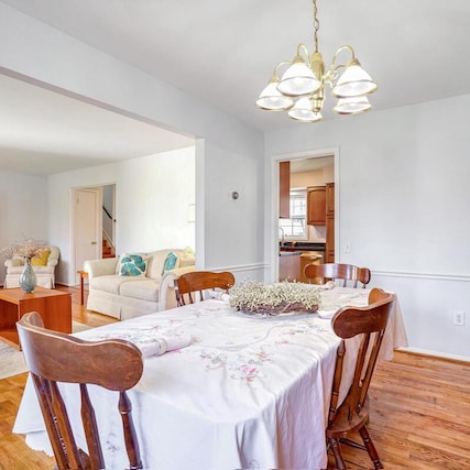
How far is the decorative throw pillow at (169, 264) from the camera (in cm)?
456.4
